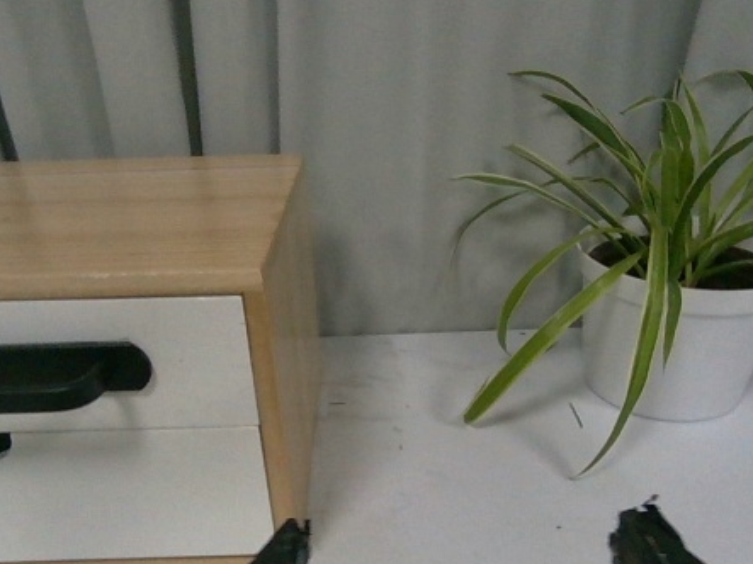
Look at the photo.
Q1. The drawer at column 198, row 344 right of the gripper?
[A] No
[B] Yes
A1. [A]

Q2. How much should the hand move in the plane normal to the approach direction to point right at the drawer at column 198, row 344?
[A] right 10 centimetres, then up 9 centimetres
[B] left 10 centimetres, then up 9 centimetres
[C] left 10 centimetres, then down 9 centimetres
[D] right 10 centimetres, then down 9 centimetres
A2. [C]

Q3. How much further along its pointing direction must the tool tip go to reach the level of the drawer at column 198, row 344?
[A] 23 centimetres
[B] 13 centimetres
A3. [A]

